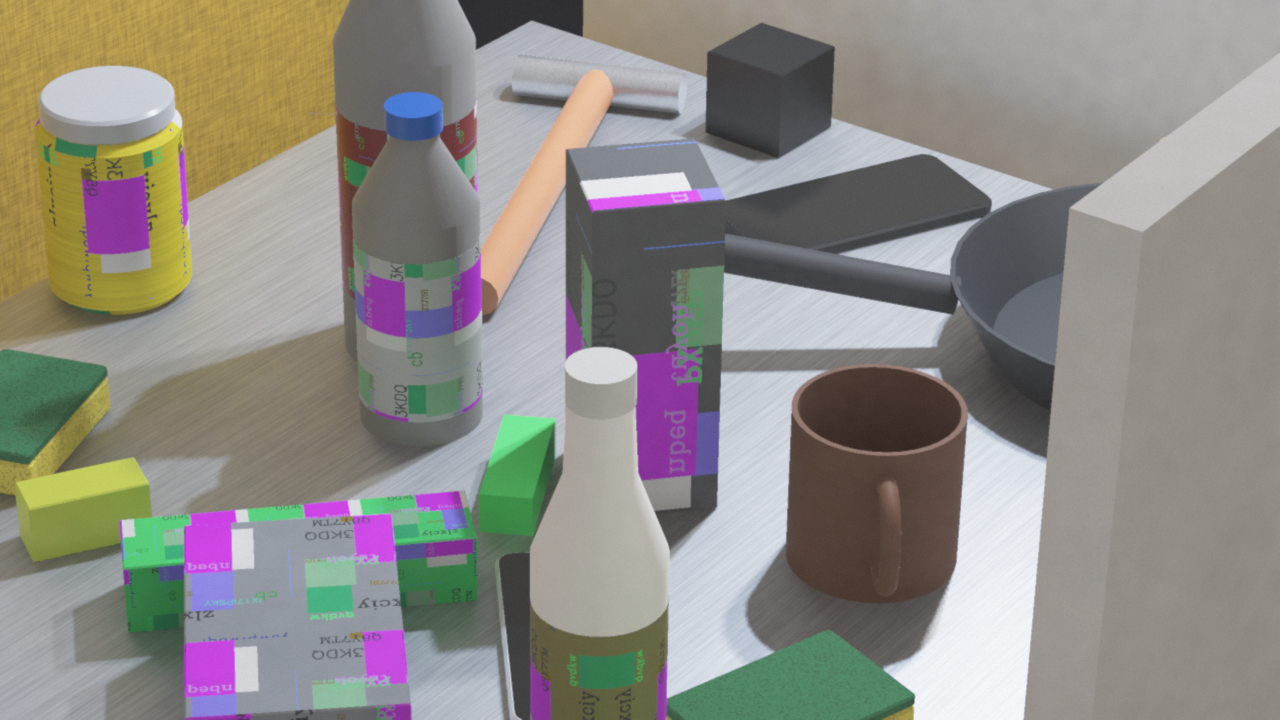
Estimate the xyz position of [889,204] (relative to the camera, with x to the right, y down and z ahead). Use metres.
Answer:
(0.151, -0.094, 1.925)

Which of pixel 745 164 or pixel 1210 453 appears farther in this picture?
pixel 745 164

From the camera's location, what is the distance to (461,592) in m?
1.57

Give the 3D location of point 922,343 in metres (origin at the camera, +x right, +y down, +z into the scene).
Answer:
(0.160, -0.009, 1.797)

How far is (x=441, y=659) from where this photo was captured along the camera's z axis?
153.0 centimetres

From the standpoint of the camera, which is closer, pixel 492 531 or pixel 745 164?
pixel 492 531

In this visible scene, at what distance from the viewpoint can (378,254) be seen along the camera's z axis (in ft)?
5.39

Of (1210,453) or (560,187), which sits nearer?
(1210,453)

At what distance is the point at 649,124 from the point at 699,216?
19.04 inches

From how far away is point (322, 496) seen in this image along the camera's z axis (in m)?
1.65

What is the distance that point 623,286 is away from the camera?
156.9cm

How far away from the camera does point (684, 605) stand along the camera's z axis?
157.1 cm

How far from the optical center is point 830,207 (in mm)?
1921

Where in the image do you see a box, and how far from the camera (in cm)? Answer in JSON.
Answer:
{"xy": [653, 300], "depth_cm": 157.6}

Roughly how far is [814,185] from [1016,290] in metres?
0.17

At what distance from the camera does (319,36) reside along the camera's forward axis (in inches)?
86.81

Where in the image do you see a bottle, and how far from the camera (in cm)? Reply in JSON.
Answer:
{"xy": [418, 284], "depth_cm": 164.6}

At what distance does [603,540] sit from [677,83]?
2.437ft

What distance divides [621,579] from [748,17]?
877 millimetres
